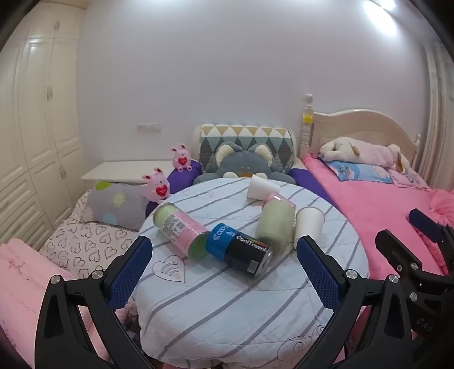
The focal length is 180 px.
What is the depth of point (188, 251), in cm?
28.9
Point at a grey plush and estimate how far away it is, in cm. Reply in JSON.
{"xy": [243, 163], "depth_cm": 105.1}
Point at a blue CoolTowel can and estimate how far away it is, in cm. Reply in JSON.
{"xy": [246, 254], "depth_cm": 26.9}
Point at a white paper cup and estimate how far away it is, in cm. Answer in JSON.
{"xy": [260, 188], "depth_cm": 47.4}
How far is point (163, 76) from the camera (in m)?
1.128
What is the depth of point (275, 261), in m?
0.310
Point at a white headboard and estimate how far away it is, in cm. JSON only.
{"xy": [328, 127], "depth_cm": 116.5}
